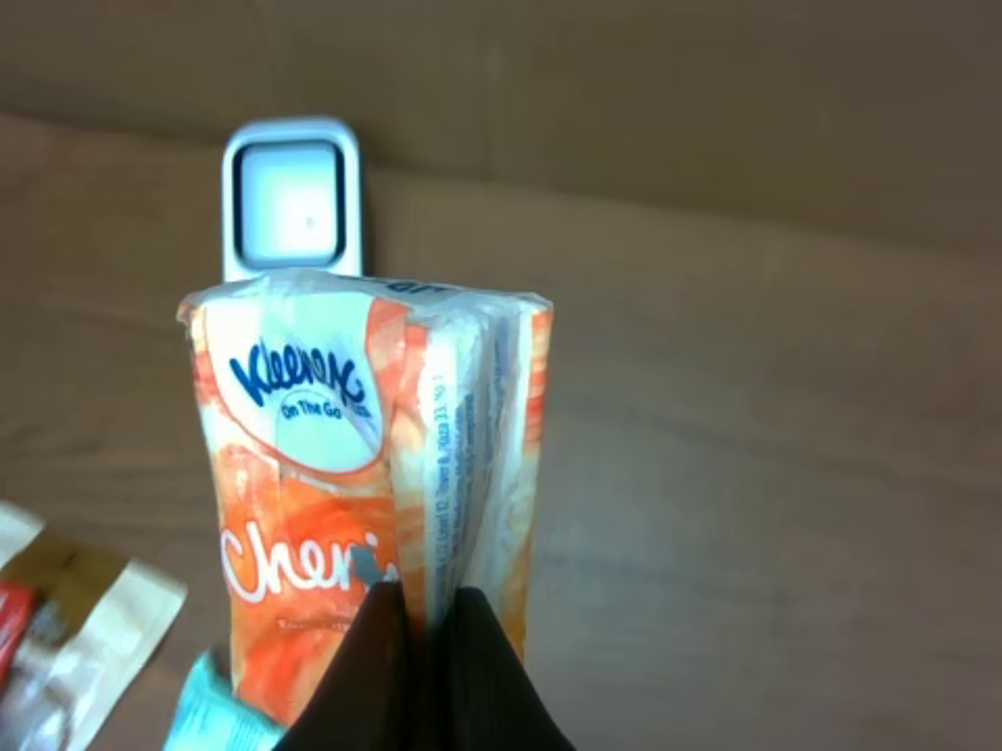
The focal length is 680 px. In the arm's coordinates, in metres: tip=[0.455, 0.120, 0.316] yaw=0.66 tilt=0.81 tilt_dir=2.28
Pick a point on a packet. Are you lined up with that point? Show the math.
Packet: pixel (416, 445)
Going straight down, the gripper lands at: (435, 620)
Gap right in the picture ~ -0.001 m
Gap up in the picture ~ 0.020 m
Picture right, in the arm's axes = (cos(yaw), sin(yaw)) = (cos(0.66), sin(0.66)) = (0.790, 0.613)
Picture up, in the arm's axes = (-sin(yaw), cos(yaw)) = (-0.613, 0.790)
Move = gap right * picture right + gap up * picture up = -0.001 * (0.790, 0.613) + 0.020 * (-0.613, 0.790) = (-0.013, 0.015) m
New position = tip + move = (0.455, 0.120) + (-0.013, 0.015) = (0.442, 0.135) m
Distance to move = sqrt((-0.013)**2 + 0.015**2) = 0.01985 m
Lined up (within 0.02 m)? 0.01985 < 0.02, so yes
